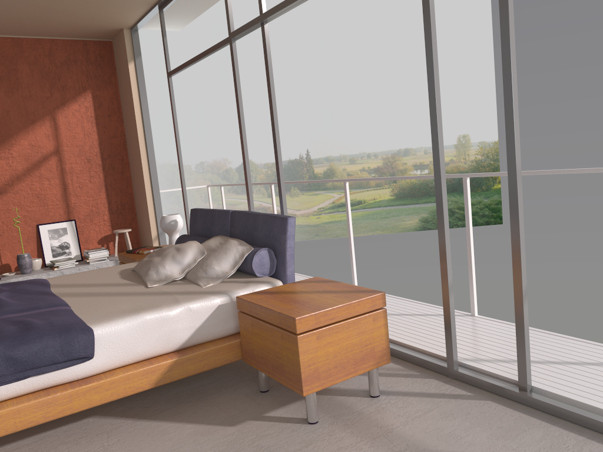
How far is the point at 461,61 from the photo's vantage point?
22.2 metres

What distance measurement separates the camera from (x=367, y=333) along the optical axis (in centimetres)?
267

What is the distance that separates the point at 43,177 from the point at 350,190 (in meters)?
17.6

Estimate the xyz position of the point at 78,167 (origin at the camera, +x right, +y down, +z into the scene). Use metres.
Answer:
(-2.95, -0.77, 6.89)

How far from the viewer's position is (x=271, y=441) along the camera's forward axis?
8.02ft

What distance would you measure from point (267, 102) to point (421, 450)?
22097mm

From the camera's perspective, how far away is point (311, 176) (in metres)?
23.5

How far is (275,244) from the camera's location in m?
3.43

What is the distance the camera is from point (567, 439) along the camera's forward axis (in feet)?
7.27

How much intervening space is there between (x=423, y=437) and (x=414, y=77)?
71.6ft

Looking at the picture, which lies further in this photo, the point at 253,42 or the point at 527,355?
the point at 253,42

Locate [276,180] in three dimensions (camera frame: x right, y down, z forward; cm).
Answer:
(-114, -207, 2369)

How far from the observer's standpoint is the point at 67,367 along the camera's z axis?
8.33ft

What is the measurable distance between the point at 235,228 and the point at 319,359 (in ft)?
5.46

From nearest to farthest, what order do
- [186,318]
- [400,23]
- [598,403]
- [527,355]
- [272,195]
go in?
[598,403] < [527,355] < [186,318] < [272,195] < [400,23]

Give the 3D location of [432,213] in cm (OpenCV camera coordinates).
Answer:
(580, -53, 2314)

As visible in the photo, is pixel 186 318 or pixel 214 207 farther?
pixel 214 207

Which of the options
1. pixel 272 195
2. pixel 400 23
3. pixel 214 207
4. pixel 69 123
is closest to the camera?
pixel 272 195

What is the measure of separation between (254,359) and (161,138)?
2255 cm

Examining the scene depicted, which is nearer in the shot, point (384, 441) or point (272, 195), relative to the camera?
point (384, 441)

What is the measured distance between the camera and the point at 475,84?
875 inches

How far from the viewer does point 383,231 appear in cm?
2348

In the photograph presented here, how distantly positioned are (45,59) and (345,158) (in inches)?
686
